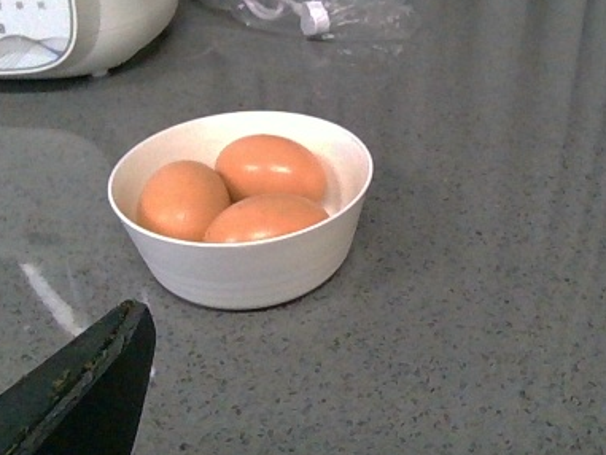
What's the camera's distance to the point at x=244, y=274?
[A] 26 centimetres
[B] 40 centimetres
A
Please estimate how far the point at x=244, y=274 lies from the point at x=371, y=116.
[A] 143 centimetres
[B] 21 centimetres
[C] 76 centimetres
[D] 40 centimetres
B
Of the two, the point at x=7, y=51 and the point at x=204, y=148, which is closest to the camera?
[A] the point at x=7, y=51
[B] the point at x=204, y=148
B
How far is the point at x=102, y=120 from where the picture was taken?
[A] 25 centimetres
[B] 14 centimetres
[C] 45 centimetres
C
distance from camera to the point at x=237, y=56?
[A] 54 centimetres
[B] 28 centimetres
A
